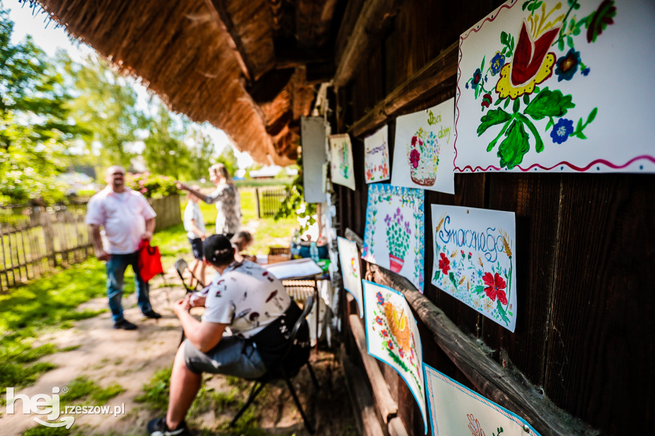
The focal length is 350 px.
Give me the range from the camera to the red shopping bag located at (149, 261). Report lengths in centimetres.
390 centimetres
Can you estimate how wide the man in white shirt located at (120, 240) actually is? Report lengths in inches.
25 inches
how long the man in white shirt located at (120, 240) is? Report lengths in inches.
69 inches
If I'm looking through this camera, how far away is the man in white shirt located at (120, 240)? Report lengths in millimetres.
3701 millimetres
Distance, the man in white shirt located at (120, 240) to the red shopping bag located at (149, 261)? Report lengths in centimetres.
38 centimetres
